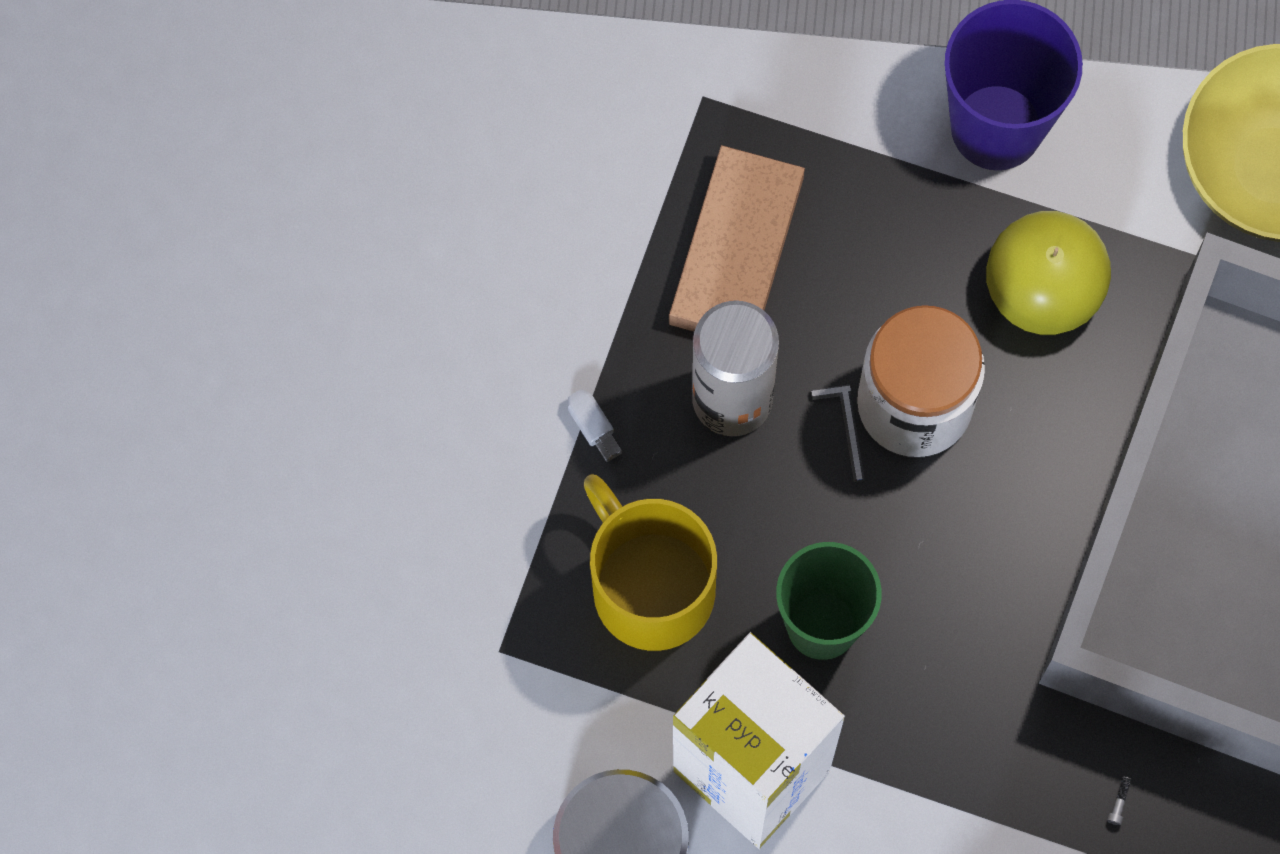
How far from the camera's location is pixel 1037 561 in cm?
210.2

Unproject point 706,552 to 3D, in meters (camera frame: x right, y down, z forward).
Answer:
(0.042, 0.080, 2.060)

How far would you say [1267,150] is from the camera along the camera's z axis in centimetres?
217.2

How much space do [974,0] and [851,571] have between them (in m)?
1.252

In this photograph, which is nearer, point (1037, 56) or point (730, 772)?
point (730, 772)

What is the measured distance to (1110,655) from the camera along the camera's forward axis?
6.829 feet

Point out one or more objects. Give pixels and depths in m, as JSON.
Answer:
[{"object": "box", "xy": [755, 740], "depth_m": 1.873}, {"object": "hex key", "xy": [848, 423], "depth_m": 2.121}]

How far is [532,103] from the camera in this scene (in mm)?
2191

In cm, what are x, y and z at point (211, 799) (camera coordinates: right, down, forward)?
(-27.3, 23.8, 206.6)

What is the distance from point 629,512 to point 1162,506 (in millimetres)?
354

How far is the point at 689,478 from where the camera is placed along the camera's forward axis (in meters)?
2.119

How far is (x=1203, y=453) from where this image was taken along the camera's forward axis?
2117 mm

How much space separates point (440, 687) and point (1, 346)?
37.4cm

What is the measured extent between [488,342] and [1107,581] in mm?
435

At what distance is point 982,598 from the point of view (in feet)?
6.875

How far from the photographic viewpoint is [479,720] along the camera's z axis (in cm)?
207.8

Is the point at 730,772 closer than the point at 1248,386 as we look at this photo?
Yes

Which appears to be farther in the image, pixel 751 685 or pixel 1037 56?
pixel 1037 56
